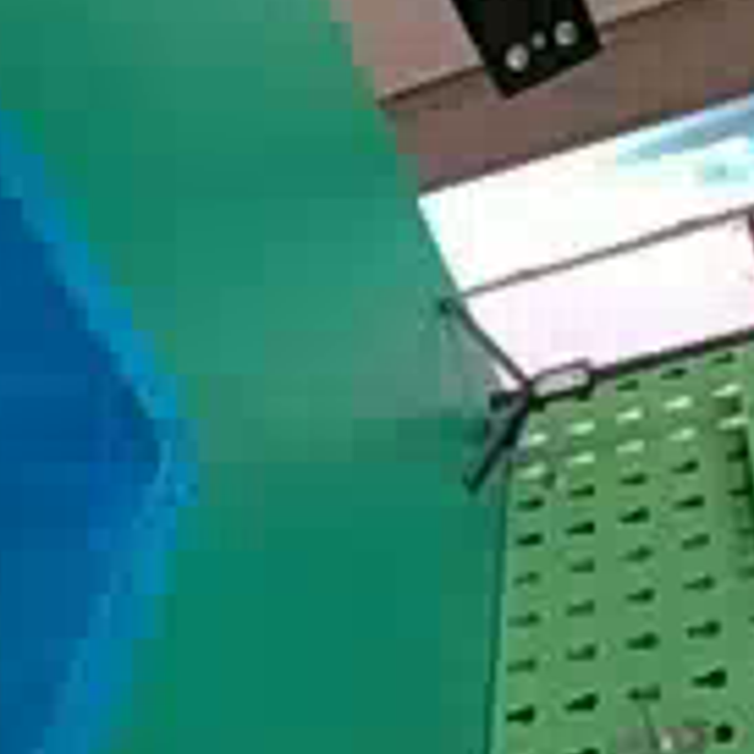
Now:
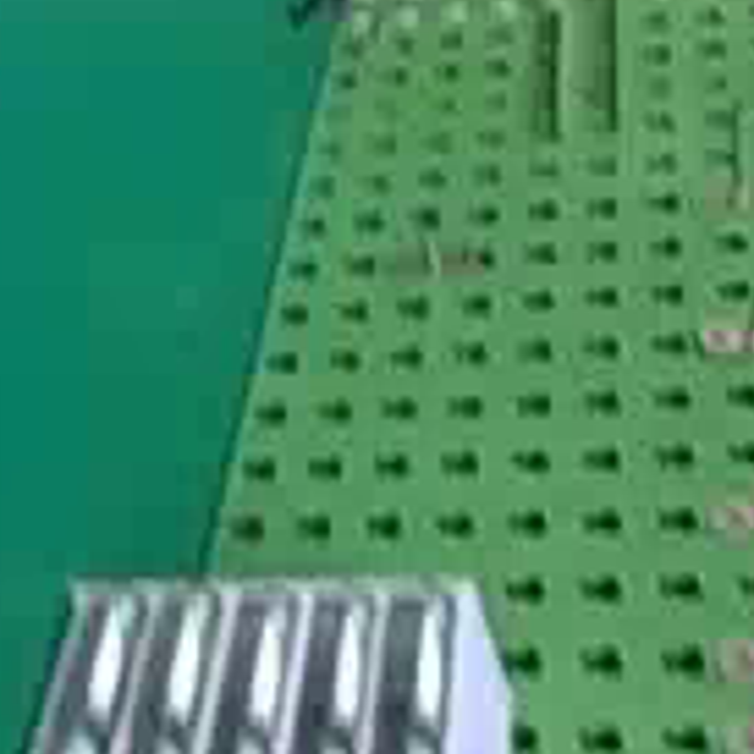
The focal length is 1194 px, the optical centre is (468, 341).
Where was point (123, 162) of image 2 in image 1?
[314, 707]
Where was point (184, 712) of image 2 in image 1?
out of view
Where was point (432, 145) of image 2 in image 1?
[635, 603]
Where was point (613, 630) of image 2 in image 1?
out of view
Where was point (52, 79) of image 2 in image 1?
[232, 638]
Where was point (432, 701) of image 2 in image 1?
out of view
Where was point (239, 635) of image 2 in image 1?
out of view
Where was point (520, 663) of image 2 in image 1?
out of view
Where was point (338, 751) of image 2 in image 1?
out of view
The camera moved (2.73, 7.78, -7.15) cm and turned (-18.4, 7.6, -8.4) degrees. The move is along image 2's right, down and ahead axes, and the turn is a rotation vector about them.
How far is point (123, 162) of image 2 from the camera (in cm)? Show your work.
In image 1: (314, 707)
Lens distortion: small
Corrected for the turn = (314, 707) rotated by (18.4, -7.6, 8.4) degrees = (135, 281)
Disparity in y = 281 - 162 = 119 px
Pixels from centre = 281 - 341 = -60 px
Depth = (focal length * move down - pixels from centre * move ahead) / disparity = (1194 * 7.78 - (-60) * (-7.15)) / 119 = (9289.32 - 429) / 119 = 8860.32 / 119 = 74.5 cm
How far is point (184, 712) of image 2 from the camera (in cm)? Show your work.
In image 1: out of view, so can't triangulate
Depth by eye ≈ 58.3 cm
